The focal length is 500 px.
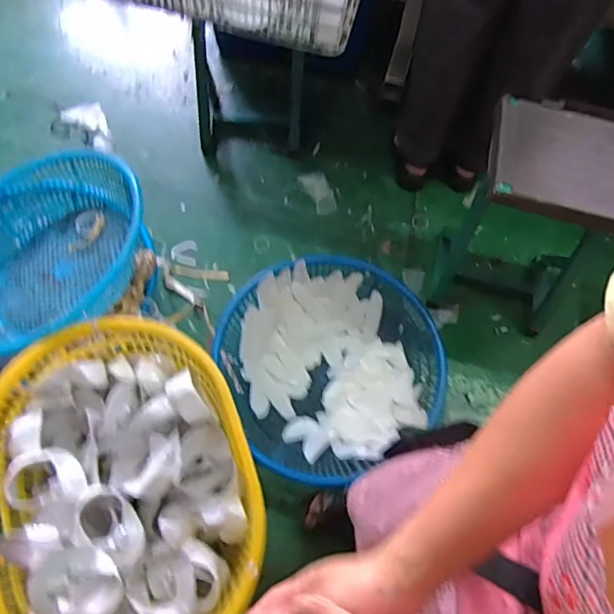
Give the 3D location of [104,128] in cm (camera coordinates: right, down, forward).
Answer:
(-61.9, -54.7, 153.3)

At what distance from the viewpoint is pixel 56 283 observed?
1207 millimetres

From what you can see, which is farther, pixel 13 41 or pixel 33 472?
pixel 13 41

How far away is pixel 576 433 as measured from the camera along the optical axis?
0.301m

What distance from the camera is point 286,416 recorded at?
122.4 centimetres

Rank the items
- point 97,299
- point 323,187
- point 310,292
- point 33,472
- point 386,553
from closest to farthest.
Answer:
1. point 386,553
2. point 33,472
3. point 97,299
4. point 310,292
5. point 323,187

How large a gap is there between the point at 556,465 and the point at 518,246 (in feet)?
4.041

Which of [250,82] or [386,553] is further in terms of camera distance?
[250,82]

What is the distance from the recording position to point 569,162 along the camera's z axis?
3.117ft

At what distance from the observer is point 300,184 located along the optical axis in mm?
1502

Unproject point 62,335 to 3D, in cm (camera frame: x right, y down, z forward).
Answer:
(-48.4, 5.7, 99.2)

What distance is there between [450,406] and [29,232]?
1184mm

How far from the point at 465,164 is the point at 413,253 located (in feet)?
0.950

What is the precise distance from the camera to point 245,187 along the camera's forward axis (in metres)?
1.494

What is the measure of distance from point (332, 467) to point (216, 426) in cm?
31.9

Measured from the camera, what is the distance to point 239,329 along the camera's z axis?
1.234 meters

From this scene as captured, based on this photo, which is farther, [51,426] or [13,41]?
[13,41]

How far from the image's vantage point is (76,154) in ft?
4.104

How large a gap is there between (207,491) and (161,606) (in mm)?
208

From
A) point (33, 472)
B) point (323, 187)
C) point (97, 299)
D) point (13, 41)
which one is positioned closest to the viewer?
point (33, 472)

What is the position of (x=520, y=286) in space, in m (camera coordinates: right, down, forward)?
(0.584, -0.057, 1.369)

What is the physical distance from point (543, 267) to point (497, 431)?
117.1cm

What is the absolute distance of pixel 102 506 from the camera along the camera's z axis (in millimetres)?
985
